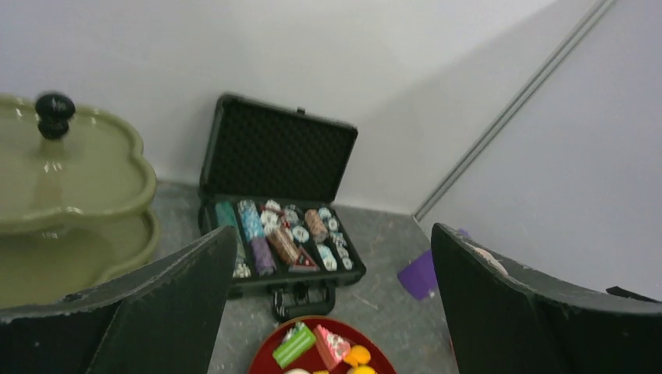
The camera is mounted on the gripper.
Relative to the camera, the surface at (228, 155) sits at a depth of sixty-eight centimetres.
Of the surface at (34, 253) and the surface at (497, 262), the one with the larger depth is the surface at (34, 253).
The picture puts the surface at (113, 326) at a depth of seven centimetres.
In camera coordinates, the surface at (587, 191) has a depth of seventy-nine centimetres.
